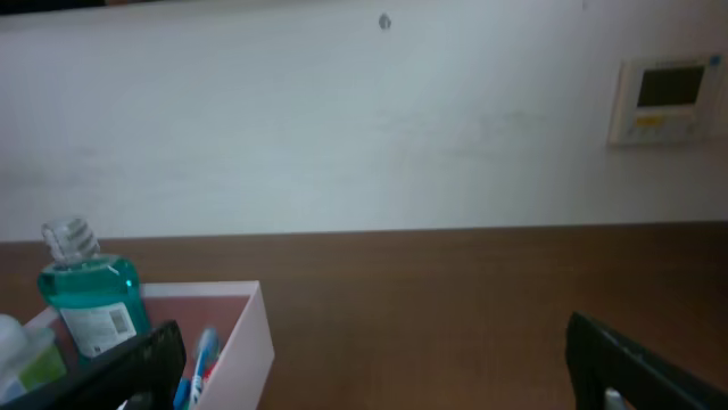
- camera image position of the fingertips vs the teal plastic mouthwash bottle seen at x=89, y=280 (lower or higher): lower
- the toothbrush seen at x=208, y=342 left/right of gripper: left
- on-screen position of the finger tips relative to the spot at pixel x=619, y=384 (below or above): above
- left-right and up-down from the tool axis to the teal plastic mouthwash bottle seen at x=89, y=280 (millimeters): 237 left / 122 down
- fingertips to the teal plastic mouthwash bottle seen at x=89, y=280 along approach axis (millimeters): 188
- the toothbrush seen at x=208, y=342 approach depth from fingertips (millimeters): 194
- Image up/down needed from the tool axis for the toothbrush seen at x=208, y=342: down
